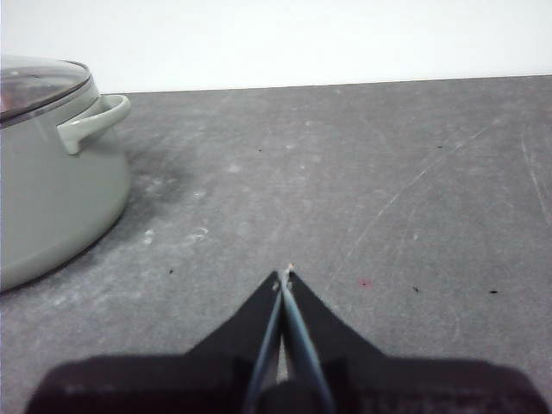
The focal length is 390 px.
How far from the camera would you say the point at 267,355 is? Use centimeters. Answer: Approximately 9.3 centimeters
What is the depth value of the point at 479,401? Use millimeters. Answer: Approximately 53 millimeters
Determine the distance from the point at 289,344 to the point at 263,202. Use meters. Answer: Approximately 0.300 meters
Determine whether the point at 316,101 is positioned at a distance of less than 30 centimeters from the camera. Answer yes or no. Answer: No
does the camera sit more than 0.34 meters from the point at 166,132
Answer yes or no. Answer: Yes
